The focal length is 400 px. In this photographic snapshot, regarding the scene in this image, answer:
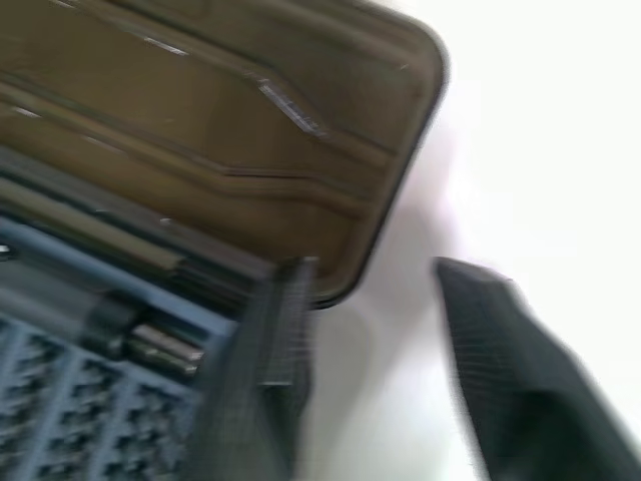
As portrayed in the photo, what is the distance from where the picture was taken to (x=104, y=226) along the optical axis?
10.4 centimetres

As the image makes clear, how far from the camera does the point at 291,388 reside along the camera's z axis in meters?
0.059

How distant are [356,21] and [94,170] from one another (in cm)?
9.1

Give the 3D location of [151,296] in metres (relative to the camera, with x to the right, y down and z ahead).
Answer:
(-0.041, 0.014, 0.098)

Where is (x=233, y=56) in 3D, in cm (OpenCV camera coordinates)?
(-2.5, -5.6, 11.9)

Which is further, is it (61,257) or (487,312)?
(61,257)

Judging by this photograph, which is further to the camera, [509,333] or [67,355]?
[67,355]

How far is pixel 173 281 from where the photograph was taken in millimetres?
101

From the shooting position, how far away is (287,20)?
0.118 m

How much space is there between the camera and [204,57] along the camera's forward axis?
0.119 metres

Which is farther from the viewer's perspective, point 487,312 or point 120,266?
point 120,266

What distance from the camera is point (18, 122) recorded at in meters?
0.119

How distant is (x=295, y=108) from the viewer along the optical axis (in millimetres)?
119

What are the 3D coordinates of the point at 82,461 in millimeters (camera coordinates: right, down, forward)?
(-60, 57, 101)

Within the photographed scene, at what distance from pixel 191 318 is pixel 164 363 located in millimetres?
13

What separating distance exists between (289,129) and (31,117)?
0.079 metres

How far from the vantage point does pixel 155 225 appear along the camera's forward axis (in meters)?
0.106

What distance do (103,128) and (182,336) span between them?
0.225 ft

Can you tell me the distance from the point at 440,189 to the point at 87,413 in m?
0.114

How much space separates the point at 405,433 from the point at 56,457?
94 mm

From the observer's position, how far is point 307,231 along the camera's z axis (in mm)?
117
